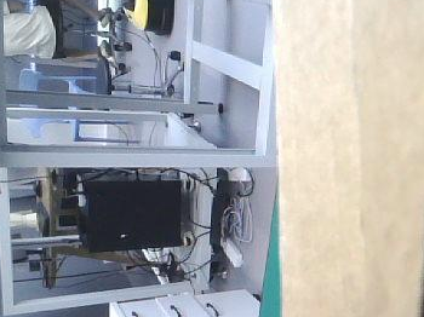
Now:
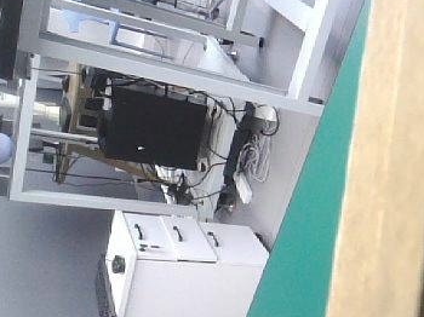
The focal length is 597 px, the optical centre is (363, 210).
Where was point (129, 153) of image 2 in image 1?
[113, 243]
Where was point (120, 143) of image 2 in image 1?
[102, 235]
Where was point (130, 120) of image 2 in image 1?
[107, 211]
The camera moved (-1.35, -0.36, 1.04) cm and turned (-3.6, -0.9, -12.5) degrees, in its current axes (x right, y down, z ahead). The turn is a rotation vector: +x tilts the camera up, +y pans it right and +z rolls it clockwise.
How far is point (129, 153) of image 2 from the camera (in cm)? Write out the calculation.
Match in image 1: (113, 243)
Lens distortion: small
Without the rotation = (113, 243) rotated by (3.6, 0.9, 12.5) degrees = (126, 152)
Parallax in x = 126 - 129 = -3 px, too small to triangulate
Estimated depth ~ 274.7 cm
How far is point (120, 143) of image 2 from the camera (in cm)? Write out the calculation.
Match in image 1: (102, 235)
Lens distortion: small
Without the rotation = (102, 235) rotated by (3.6, 0.9, 12.5) degrees = (117, 142)
Parallax in x = 117 - 120 = -3 px, too small to triangulate
Estimated depth ~ 271.5 cm
